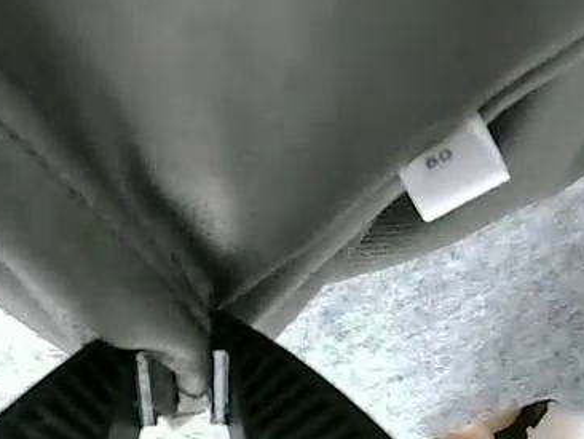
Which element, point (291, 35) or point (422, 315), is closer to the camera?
point (291, 35)

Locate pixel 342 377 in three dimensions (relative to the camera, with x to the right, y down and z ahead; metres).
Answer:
(0.014, 0.044, 0.205)

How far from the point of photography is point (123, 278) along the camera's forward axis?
0.12 meters

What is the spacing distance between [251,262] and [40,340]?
0.06m

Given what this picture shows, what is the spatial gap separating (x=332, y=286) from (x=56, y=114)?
0.09m

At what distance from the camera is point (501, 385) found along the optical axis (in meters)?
0.23

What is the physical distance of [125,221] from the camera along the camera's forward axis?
0.427 ft

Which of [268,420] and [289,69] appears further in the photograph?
[289,69]

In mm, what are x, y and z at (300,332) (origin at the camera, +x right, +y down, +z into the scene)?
(2, 29, 189)

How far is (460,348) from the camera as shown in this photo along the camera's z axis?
0.701ft

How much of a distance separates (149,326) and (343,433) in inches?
1.65

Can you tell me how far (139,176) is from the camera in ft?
0.43

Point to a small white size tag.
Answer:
(453,166)

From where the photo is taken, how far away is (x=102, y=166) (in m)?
0.13

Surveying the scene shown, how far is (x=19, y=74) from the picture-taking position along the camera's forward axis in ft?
0.38

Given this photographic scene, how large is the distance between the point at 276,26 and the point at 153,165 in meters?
0.03

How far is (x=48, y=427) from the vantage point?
9.6 cm

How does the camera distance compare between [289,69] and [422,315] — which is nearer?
[289,69]
